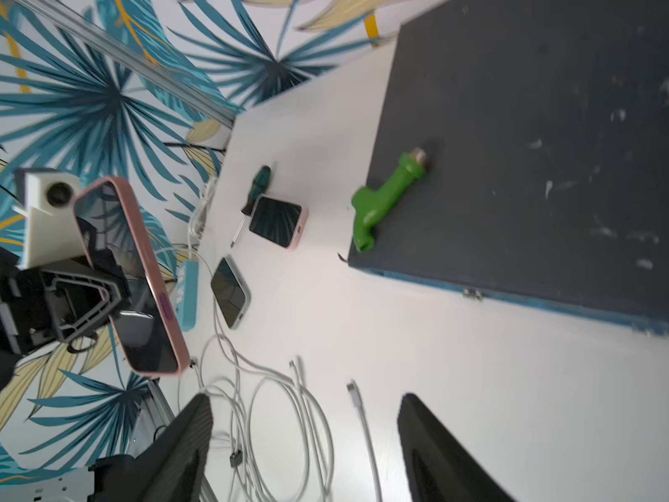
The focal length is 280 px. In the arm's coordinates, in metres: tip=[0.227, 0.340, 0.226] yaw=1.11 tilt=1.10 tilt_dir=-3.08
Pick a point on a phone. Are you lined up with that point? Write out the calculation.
Phone: at (160, 354)
Spot straight below the gripper: (483, 394)
Error right in the picture ≈ -0.177 m
Error up in the picture ≈ 0.026 m
Picture right, in the arm's axes = (cos(yaw), sin(yaw)) = (cos(1.11), sin(1.11)) = (0.445, 0.896)
Picture up, in the arm's axes = (-sin(yaw), cos(yaw)) = (-0.896, 0.445)
Move = error right · picture right + error up · picture up = -0.177 · (0.445, 0.896) + 0.026 · (-0.896, 0.445) = (-0.102, -0.147) m
Goal = tip + move = (0.227, 0.340) + (-0.102, -0.147) = (0.125, 0.193) m
Length of the move = √((-0.102)² + (-0.147)²) = 0.179 m
Lined up (within 0.02 m)? 0.179 ≥ 0.02, so no
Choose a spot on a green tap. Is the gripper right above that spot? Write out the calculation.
Green tap: at (372, 203)
Spot straight below the gripper: (483, 394)
Error right in the picture ≈ -0.046 m
Error up in the picture ≈ 0.163 m
Picture right, in the arm's axes = (cos(yaw), sin(yaw)) = (cos(1.11), sin(1.11)) = (0.445, 0.896)
Picture up, in the arm's axes = (-sin(yaw), cos(yaw)) = (-0.896, 0.445)
Move = error right · picture right + error up · picture up = -0.046 · (0.445, 0.896) + 0.163 · (-0.896, 0.445) = (-0.167, 0.031) m
Goal = tip + move = (0.227, 0.340) + (-0.167, 0.031) = (0.060, 0.371) m
Length of the move = √((-0.167)² + 0.031²) = 0.170 m
Lined up (within 0.02 m)? 0.170 ≥ 0.02, so no
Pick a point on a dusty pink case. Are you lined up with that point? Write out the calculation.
Dusty pink case: at (124, 190)
Spot straight below the gripper: (483, 394)
Error right in the picture ≈ -0.151 m
Error up in the picture ≈ 0.131 m
Picture right, in the arm's axes = (cos(yaw), sin(yaw)) = (cos(1.11), sin(1.11)) = (0.445, 0.896)
Picture up, in the arm's axes = (-sin(yaw), cos(yaw)) = (-0.896, 0.445)
Move = error right · picture right + error up · picture up = -0.151 · (0.445, 0.896) + 0.131 · (-0.896, 0.445) = (-0.185, -0.077) m
Goal = tip + move = (0.227, 0.340) + (-0.185, -0.077) = (0.042, 0.263) m
Length of the move = √((-0.185)² + (-0.077)²) = 0.200 m
Lined up (within 0.02 m)? 0.200 ≥ 0.02, so no
